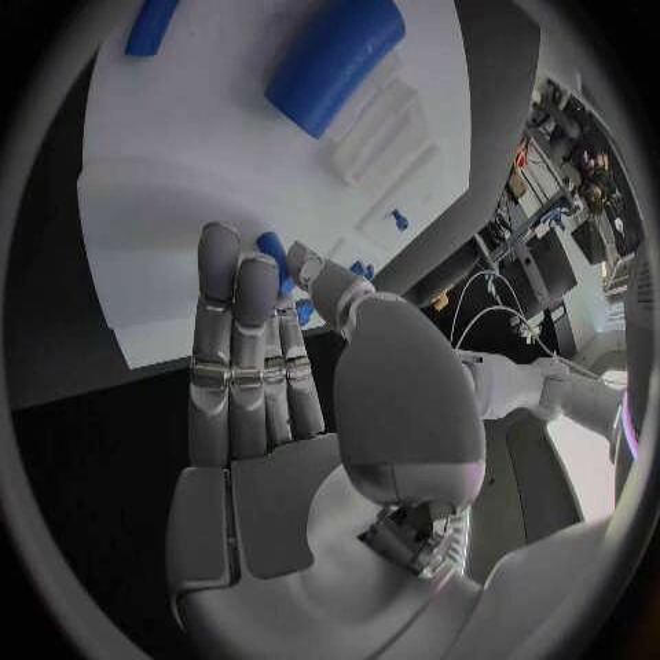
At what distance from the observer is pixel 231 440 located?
0.258 ft

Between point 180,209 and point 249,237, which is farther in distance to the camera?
point 249,237

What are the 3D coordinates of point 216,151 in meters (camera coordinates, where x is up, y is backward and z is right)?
(0.074, -0.069, -0.056)

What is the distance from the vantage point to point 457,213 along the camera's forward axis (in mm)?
291

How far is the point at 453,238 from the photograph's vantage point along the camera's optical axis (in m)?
0.41

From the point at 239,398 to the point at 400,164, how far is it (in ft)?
0.63

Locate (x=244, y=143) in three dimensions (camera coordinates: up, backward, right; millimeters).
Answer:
(79, -74, -43)

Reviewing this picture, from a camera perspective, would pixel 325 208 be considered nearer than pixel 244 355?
No

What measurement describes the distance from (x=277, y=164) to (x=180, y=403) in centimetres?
33.0

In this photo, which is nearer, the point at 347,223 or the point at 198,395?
the point at 198,395

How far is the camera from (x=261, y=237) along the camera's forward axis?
0.12 metres

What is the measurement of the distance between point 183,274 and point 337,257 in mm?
167

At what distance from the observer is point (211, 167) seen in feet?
0.24

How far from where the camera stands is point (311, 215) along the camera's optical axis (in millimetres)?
146

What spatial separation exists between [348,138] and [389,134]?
0.04 meters

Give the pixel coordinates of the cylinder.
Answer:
(334, 62)

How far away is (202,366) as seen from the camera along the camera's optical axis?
0.234 ft

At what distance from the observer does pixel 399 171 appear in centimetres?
14.2
